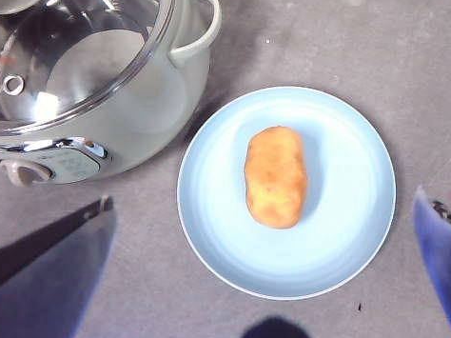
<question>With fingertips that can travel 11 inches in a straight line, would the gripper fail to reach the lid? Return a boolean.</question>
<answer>True</answer>
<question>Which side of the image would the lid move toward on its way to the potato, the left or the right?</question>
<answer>right</answer>
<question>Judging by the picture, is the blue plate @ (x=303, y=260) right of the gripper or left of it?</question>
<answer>right</answer>
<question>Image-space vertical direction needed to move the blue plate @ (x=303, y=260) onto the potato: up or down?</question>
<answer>up</answer>
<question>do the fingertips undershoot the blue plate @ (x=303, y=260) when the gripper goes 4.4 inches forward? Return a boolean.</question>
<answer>True</answer>
